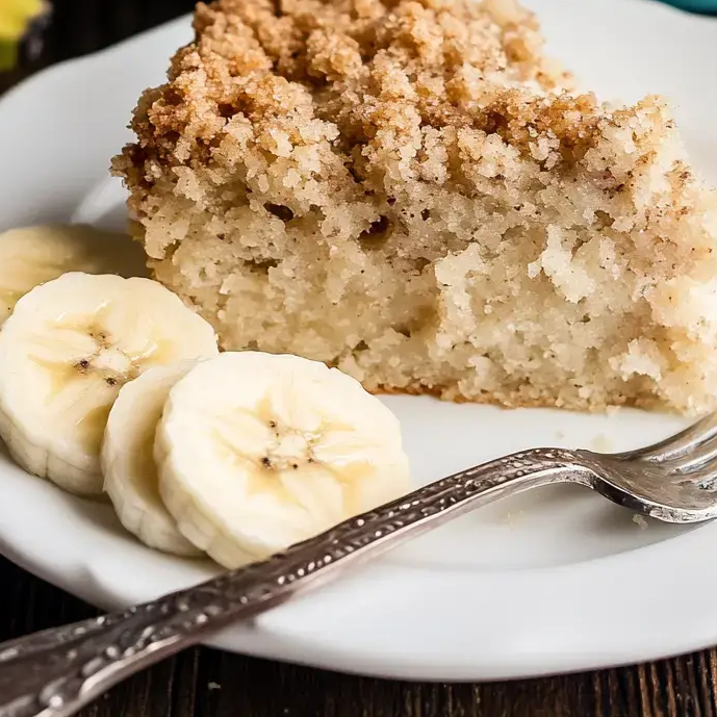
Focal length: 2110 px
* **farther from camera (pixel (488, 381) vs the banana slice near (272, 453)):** Pixel (488, 381).
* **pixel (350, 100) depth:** 0.29 meters.
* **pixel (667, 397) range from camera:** 0.30 meters.
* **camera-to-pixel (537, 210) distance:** 0.29 meters.
